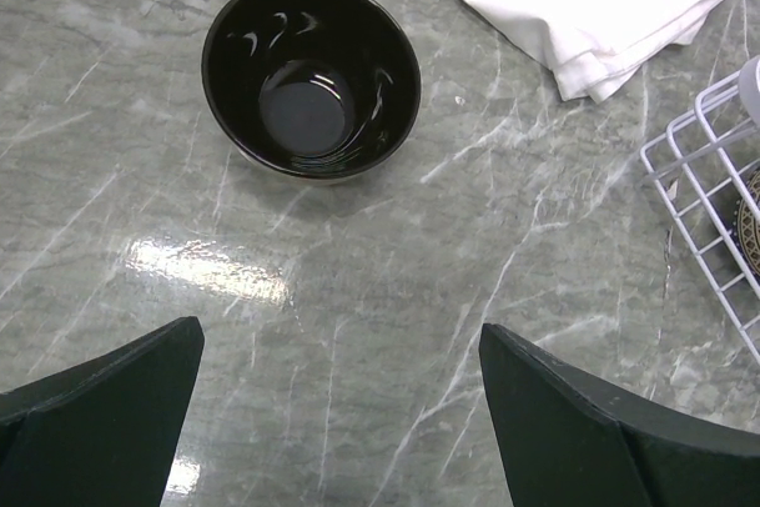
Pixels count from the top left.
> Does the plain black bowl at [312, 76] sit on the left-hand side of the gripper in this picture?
yes
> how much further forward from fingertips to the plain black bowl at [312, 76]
20.2 cm
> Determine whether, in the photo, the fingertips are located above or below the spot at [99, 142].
below
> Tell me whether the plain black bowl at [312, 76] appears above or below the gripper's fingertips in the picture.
above
